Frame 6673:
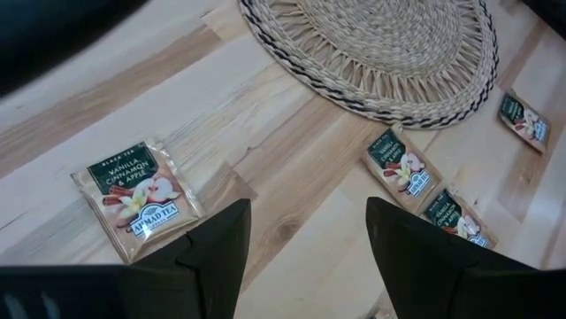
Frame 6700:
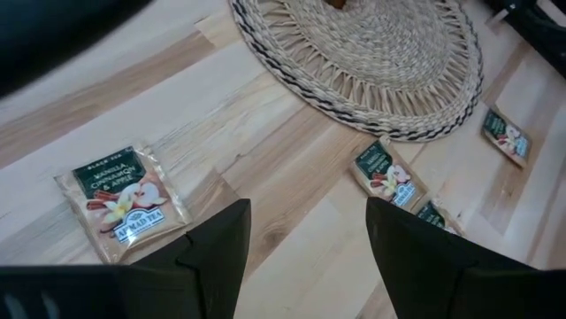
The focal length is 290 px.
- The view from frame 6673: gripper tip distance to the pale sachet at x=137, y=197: 0.16 m
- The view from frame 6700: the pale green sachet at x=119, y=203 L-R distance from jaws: left: 0.13 m
